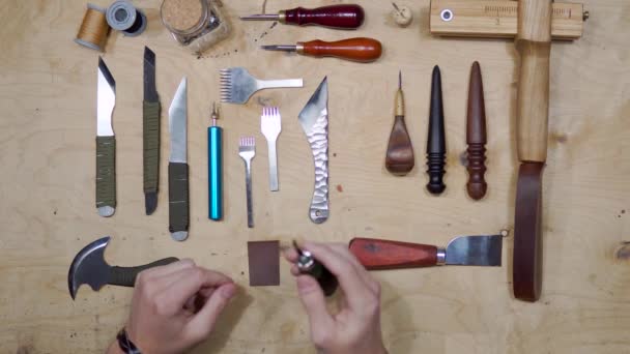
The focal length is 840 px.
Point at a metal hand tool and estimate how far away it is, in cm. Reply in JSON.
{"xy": [150, 134], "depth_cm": 102.1}
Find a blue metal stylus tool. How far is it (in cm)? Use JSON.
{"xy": [215, 168], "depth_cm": 100.9}
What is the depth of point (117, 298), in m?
1.016
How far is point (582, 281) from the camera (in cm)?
99.5
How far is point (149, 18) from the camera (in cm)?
104.0
